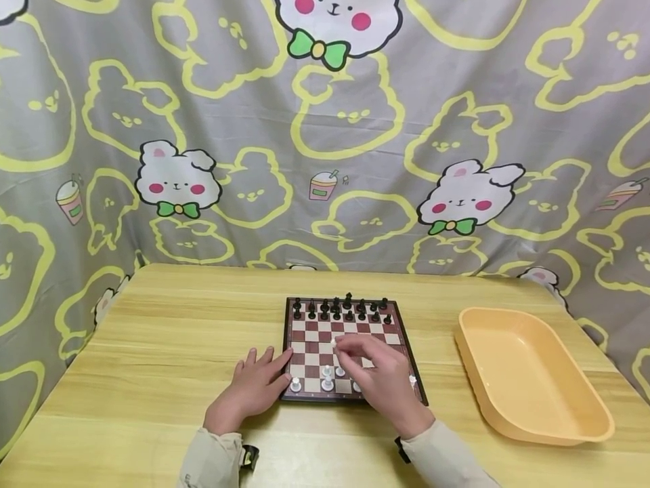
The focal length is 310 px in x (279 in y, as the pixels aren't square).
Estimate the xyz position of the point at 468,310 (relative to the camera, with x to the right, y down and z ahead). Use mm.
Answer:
(263, 138, 618)

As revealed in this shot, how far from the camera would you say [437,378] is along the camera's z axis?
0.575 meters

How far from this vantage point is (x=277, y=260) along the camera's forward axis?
779 millimetres

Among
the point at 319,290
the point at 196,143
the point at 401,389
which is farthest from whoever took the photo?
the point at 319,290

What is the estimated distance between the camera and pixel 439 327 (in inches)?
26.72

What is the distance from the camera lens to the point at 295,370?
543 millimetres

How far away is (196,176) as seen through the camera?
0.619 metres

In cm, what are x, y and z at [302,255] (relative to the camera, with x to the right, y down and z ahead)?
(-5.6, 3.2, 77.2)

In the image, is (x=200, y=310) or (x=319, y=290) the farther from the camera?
(x=319, y=290)

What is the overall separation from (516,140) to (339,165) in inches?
13.03

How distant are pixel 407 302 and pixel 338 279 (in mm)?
171

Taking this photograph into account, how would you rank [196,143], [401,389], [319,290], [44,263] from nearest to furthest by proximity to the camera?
[401,389] < [44,263] < [196,143] < [319,290]

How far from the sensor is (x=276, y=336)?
61.9 cm

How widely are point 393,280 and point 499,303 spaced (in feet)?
0.766

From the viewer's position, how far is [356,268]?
80.9 cm

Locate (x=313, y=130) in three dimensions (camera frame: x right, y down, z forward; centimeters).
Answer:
(-2.2, -22.9, 57.3)

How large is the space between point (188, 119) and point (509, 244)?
0.738m

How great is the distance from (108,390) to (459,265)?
0.788m

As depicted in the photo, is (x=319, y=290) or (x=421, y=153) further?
(x=319, y=290)

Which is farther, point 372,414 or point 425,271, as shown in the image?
point 425,271

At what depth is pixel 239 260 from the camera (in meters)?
0.771

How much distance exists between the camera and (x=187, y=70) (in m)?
0.485

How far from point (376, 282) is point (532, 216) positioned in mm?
364
